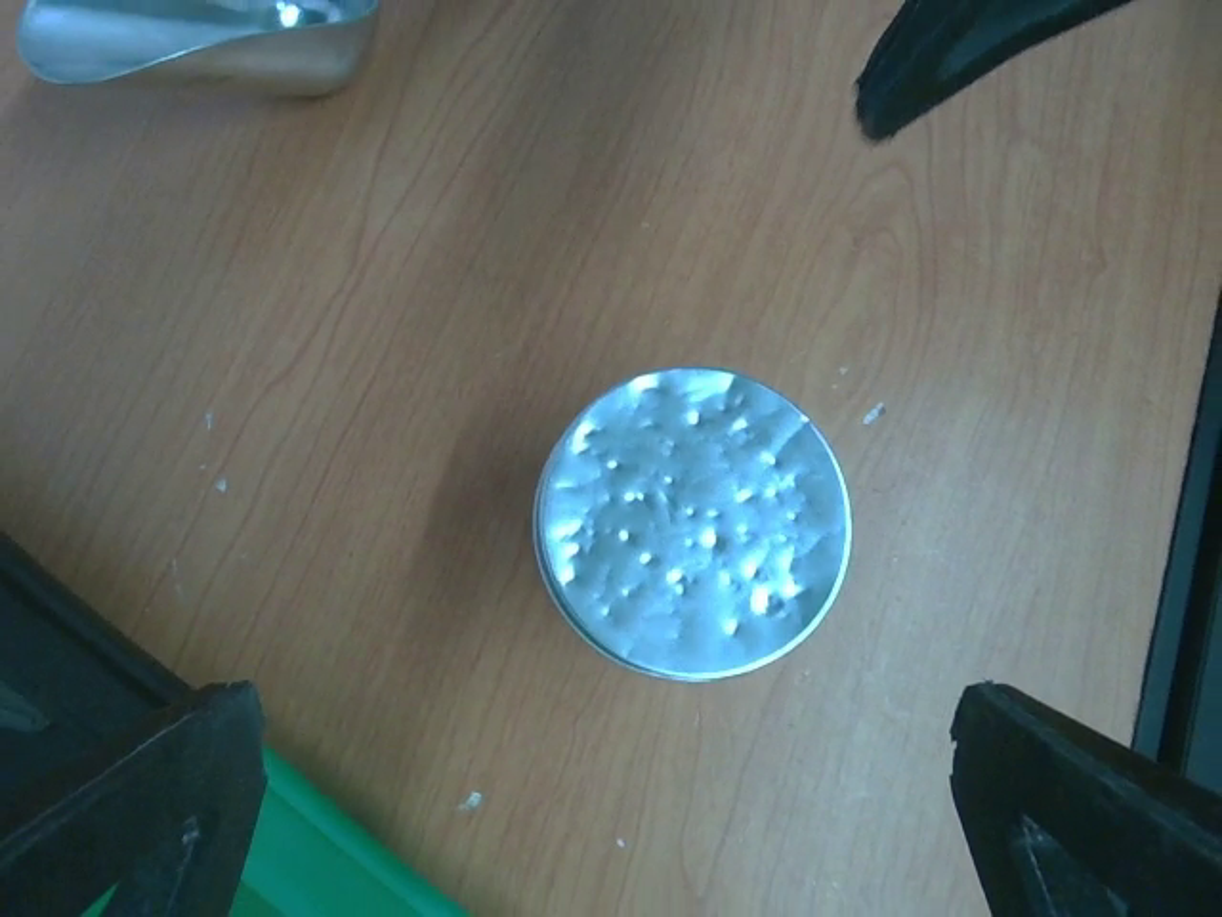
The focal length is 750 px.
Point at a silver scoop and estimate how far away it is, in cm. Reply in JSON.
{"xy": [277, 46], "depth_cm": 24.6}
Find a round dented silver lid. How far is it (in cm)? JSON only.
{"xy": [694, 530], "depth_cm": 19.5}
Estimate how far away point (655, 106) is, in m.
0.295
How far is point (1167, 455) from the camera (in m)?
0.275
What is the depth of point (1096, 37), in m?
0.310
